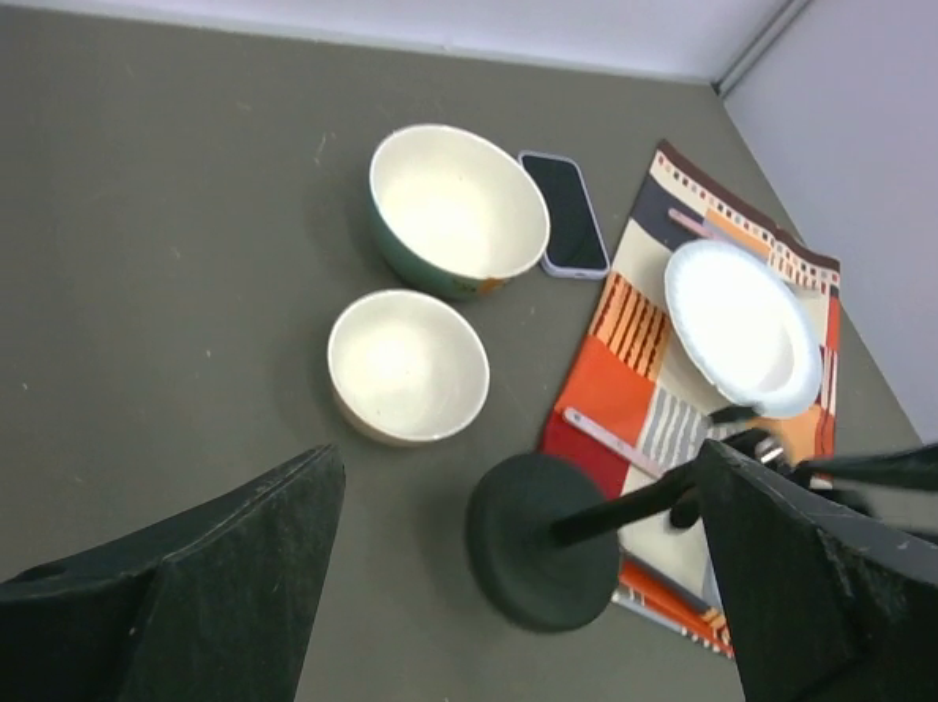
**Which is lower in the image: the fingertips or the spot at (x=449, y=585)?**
the spot at (x=449, y=585)

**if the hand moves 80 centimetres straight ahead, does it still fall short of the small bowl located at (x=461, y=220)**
no

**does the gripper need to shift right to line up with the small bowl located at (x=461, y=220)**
no

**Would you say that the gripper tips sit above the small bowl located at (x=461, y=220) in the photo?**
no

